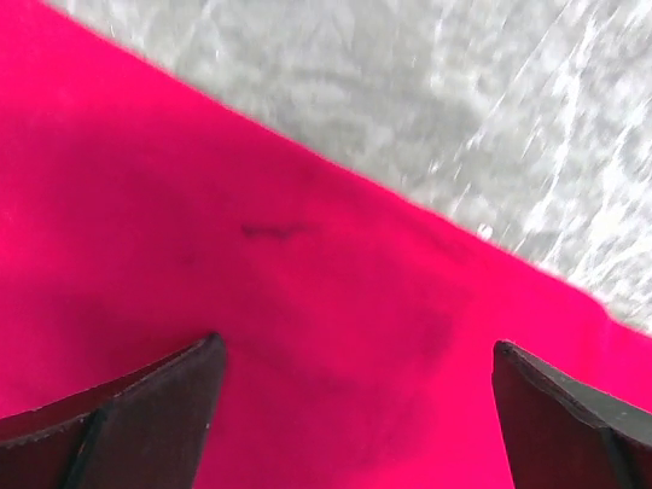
**Question:** how far sideways is the cloth at (156, 222) from the tool tip
**Answer:** Around 5.7 centimeters to the left.

**Question:** how far ahead along the gripper direction is the cloth at (156, 222)
**Answer:** I'd say 1.9 centimeters.

